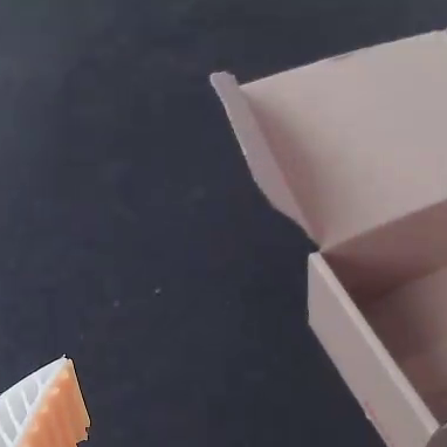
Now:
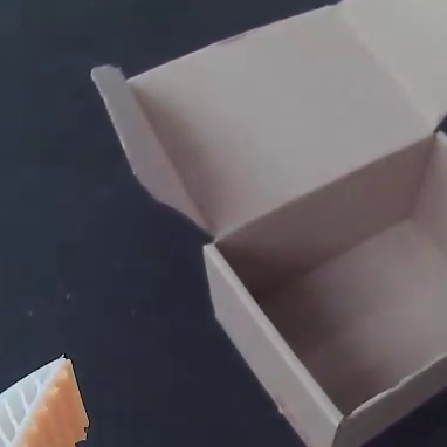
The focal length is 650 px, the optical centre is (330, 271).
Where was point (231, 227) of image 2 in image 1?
[338, 238]
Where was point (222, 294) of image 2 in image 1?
[323, 301]
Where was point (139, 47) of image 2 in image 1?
[244, 54]
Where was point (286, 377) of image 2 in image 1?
[382, 385]
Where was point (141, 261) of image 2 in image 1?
[242, 265]
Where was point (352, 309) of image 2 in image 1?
[446, 325]
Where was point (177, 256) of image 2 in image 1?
[278, 263]
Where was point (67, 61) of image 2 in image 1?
[170, 62]
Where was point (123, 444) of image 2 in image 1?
[212, 440]
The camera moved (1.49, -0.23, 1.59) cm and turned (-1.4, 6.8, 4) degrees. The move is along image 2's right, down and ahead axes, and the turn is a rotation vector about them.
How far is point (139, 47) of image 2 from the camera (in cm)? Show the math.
In image 1: (244, 54)
Lens distortion: too large to triangulate
Estimated depth ≈ 58.5 cm
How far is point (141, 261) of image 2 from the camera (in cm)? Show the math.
In image 1: (242, 265)
Lens distortion: too large to triangulate
Estimated depth ≈ 44.9 cm
